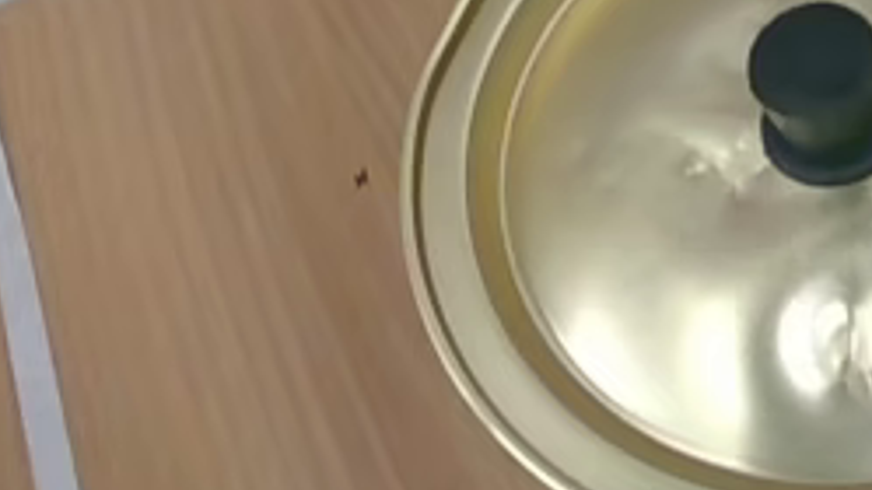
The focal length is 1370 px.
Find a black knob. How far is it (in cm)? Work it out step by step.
Position in the image: (838, 110)
Edges: (797, 9), (854, 179)
Size in pixels = √((854 − 797)² + (179 − 9)²) = 179 px
Real size ≈ 3.3 cm
Distance from the camera = focal length × real size ÷ size in pixels = 1370 × 3.3 ÷ 179 = 25.3 cm
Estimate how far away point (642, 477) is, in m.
0.246
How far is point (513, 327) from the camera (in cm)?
26.3
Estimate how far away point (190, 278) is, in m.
0.370
